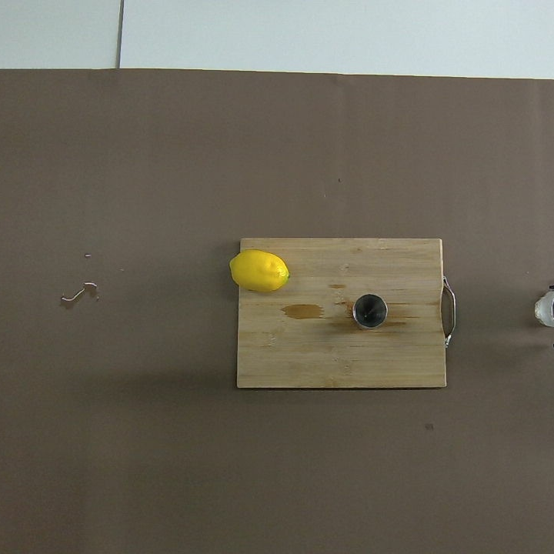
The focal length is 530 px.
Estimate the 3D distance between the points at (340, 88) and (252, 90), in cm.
15.4
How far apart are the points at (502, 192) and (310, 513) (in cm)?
61.3
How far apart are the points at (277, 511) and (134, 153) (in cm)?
63.6
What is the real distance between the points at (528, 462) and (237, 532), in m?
0.475
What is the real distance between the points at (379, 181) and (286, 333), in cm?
30.1
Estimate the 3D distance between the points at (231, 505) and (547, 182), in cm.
74.6
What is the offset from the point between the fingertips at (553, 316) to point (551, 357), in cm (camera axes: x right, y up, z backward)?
-0.3, -6.7, -0.1
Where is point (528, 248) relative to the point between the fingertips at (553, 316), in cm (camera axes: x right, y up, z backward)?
-2.9, 11.4, -3.1
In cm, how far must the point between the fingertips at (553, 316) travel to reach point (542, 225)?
15.6
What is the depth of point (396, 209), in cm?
89.6
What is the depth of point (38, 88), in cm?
92.9
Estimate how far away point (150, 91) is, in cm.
92.5
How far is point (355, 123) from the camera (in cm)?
92.4
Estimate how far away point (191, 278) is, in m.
0.883
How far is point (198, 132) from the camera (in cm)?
91.9
